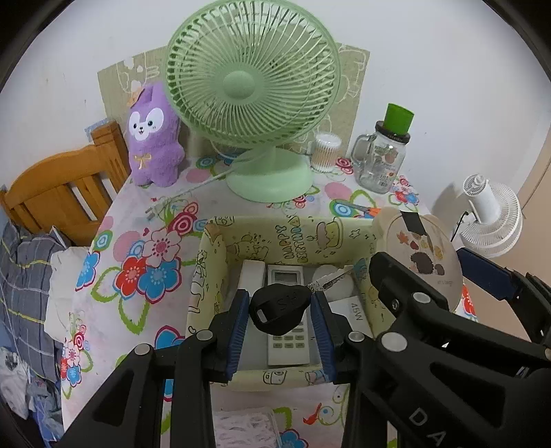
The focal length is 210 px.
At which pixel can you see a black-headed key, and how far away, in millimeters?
(279, 307), 113 millimeters

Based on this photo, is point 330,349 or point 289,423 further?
point 289,423

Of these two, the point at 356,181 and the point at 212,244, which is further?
the point at 356,181

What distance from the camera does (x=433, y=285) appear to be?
97 millimetres

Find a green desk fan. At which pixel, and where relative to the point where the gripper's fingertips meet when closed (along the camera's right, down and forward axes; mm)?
[253,100], offset (-26, -185, 59)

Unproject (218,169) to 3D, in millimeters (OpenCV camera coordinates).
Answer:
(-127, -154, 424)

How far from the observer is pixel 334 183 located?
0.411 metres

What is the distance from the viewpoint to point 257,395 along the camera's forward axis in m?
0.187

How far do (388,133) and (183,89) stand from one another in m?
0.329

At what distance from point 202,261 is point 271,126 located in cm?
17.2

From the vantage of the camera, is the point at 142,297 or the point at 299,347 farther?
the point at 142,297

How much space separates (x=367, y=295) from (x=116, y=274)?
36.4cm

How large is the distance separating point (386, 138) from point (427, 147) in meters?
0.291

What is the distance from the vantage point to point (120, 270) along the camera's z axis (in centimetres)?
26.5

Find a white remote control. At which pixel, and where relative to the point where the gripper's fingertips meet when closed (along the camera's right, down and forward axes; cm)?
[288, 339], offset (1.1, 6.9, 7.4)

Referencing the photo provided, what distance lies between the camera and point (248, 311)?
4.42 inches

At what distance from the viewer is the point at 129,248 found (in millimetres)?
292

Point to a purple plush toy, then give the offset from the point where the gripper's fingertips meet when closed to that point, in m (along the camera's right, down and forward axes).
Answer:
(153,138), offset (-0.233, -0.227, 0.182)

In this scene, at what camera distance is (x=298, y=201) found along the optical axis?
1.219 feet

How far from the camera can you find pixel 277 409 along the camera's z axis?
17.7 centimetres

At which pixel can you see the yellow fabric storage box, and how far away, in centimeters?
[296, 238], 23.1 centimeters

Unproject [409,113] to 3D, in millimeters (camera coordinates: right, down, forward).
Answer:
(232, -224, 269)
